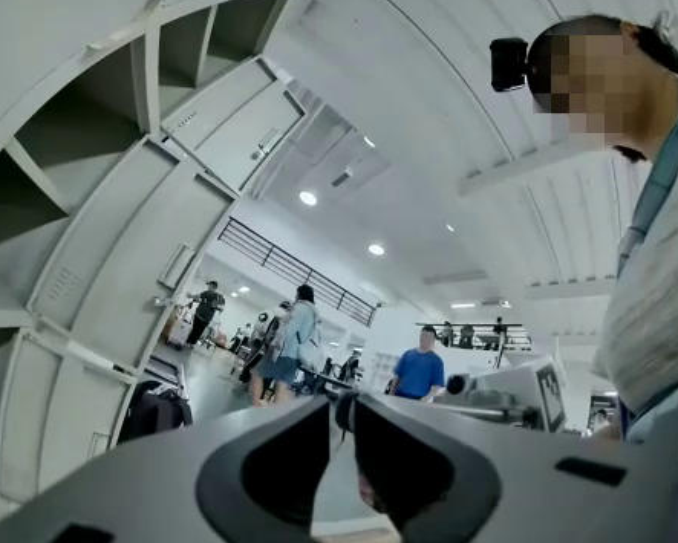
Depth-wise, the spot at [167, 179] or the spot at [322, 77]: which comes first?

The spot at [167, 179]

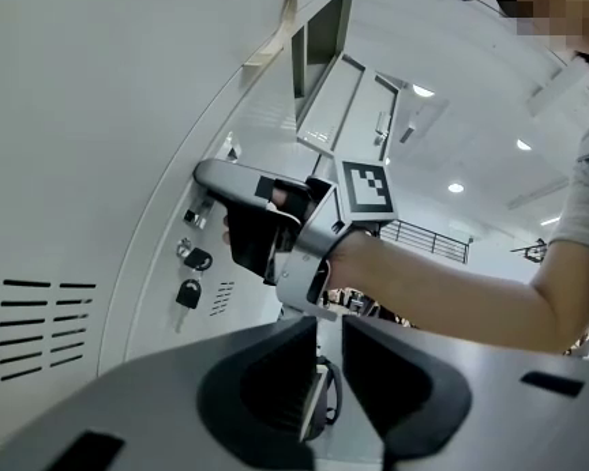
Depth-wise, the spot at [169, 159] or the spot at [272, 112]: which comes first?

The spot at [169, 159]

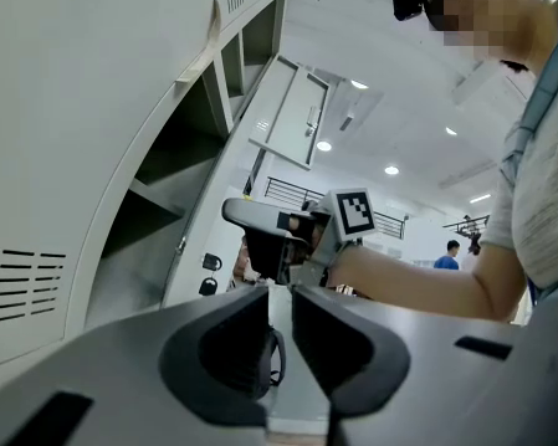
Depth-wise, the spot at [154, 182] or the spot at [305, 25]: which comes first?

The spot at [154, 182]

